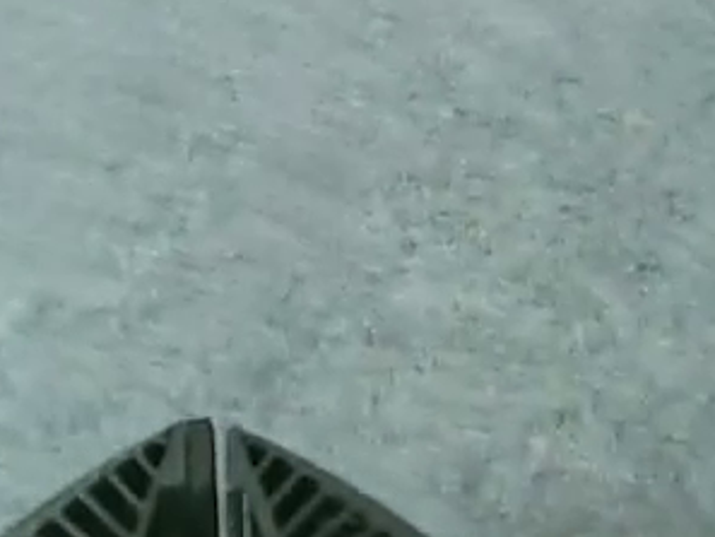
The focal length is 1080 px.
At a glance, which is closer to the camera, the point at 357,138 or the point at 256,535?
the point at 256,535

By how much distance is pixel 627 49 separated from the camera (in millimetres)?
412

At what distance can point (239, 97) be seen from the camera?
38.6 centimetres

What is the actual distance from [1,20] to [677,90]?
0.830ft

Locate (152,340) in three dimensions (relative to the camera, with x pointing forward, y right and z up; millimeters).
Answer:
(317, -60, -21)

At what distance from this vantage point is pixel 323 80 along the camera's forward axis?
15.49 inches

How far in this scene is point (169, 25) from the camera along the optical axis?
0.41 metres

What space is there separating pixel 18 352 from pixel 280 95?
0.14 metres

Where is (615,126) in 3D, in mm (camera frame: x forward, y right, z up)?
(385, 89, 49)

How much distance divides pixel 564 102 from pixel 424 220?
0.255ft

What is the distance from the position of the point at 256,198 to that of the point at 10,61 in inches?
4.56

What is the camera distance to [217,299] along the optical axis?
32.8 cm

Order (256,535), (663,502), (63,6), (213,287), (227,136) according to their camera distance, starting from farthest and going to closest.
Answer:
(63,6) → (227,136) → (213,287) → (663,502) → (256,535)

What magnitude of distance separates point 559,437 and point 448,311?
0.05m

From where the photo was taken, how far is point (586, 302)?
33.6 centimetres

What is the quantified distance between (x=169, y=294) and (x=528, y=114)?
0.14 metres

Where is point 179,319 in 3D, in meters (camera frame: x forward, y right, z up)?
(0.323, -0.053, -0.015)

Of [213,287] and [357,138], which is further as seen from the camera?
[357,138]

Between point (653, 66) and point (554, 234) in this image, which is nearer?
point (554, 234)

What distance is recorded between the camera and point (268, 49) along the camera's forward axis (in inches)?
15.91

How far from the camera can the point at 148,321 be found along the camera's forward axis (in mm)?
322

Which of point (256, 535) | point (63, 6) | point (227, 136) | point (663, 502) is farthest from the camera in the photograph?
point (63, 6)

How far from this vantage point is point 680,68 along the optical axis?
40.6 cm
